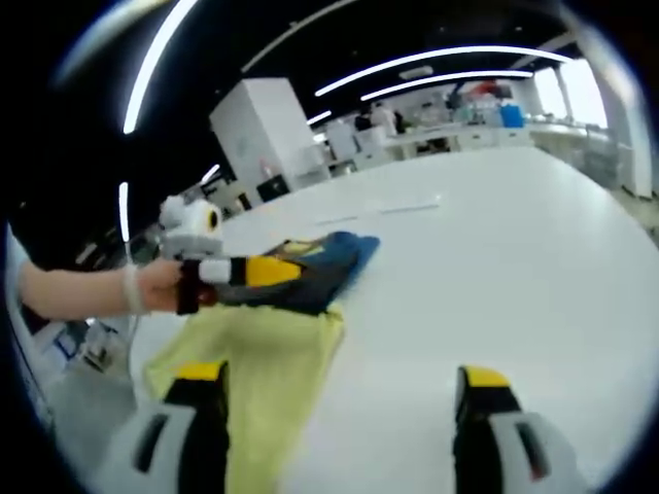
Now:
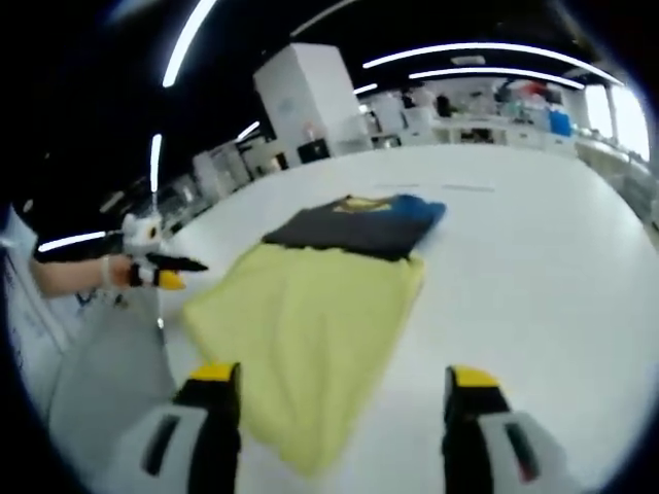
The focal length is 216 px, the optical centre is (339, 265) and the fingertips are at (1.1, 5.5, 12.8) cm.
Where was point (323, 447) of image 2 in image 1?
out of view
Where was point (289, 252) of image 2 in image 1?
[227, 311]
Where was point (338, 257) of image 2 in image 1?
[267, 314]
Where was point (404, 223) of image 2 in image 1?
[327, 268]
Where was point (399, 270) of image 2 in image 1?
[317, 324]
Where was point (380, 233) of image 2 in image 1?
[304, 282]
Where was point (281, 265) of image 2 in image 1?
[219, 325]
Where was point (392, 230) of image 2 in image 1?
[316, 277]
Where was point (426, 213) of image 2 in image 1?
[352, 253]
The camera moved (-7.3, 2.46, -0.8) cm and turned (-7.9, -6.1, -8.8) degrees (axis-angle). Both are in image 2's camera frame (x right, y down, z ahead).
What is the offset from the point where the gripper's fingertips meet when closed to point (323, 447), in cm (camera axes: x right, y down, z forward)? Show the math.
In image 1: out of view, so can't triangulate
Depth by eye ≈ 10.9 cm
Right of the camera ≈ -1.1 cm
Down from the camera ≈ 12.5 cm
From the fingertips = (right, down, depth) - fingertips = (-1.1, 12.5, 10.9) - (1.1, 5.5, 12.8) = (-2.2, 7.0, -1.9) cm
Between the fingers? no
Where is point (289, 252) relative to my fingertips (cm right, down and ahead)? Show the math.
In image 1: (227, 311)
Lens distortion: too large to triangulate
Depth by eye ≈ 35.7 cm
Right of the camera = (x - centre x) * depth / focal length = (289 - 339) * 35.7 / 216 = -8.3 cm
Down from the camera = (y - centre y) * depth / focal length = (252 - 265) * 35.7 / 216 = -2.1 cm
From the fingertips = (right, down, depth) - fingertips = (-8.3, -2.1, 35.7) - (1.1, 5.5, 12.8) = (-9.4, -7.6, 22.9) cm
Between the fingers? no
